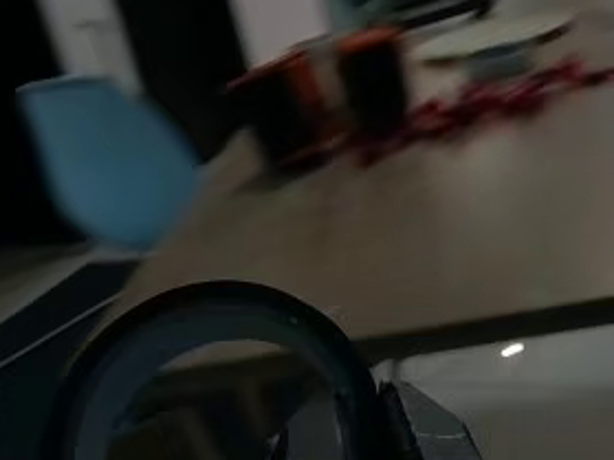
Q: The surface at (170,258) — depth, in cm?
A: Its depth is about 84.0 cm.
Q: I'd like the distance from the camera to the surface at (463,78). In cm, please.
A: 104.5 cm.
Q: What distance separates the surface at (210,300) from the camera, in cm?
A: 10.9 cm from the camera.
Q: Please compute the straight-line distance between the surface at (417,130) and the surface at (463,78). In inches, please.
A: roughly 5.8 in
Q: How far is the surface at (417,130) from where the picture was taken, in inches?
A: It's about 36.9 in away.
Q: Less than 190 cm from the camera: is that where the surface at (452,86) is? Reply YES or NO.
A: YES.
